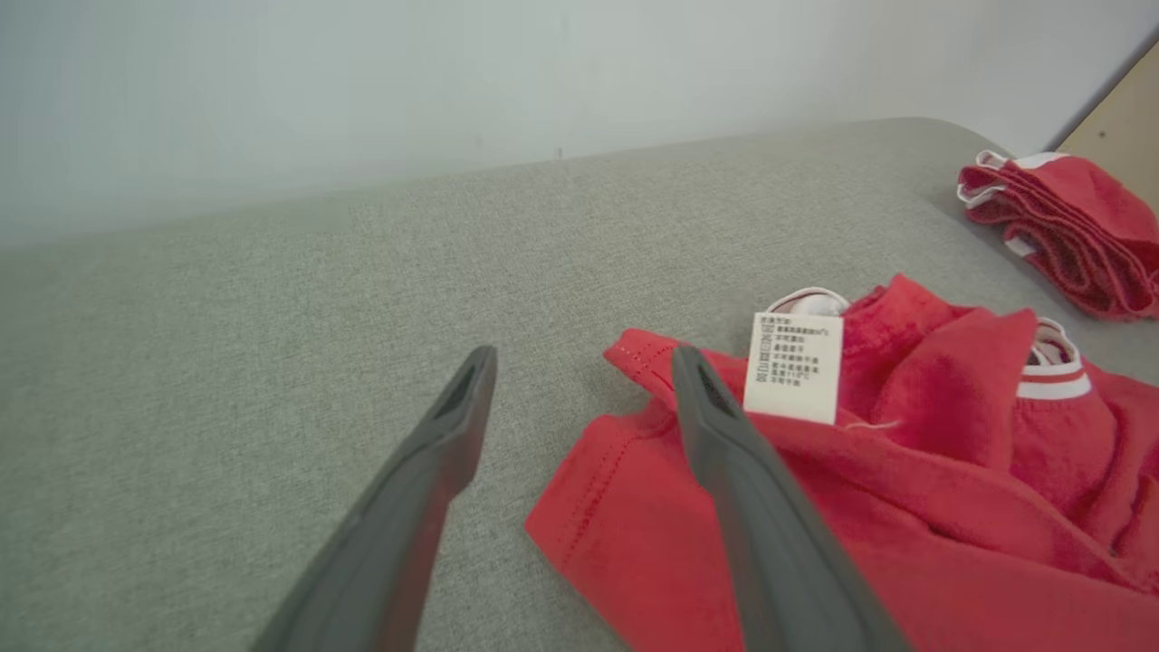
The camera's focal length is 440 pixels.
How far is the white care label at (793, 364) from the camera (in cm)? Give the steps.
Real size ≈ 3.0 cm
Opposite edges: (788, 416), (798, 314)
Size in pixels = √((798 - 788)² + (416 - 314)²) = 102 px
Distance = focal length × real size / size in pixels = 440 × 3.0 / 102 = 12.9 cm
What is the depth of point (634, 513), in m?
0.13
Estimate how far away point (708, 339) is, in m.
0.21
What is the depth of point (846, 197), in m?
0.31
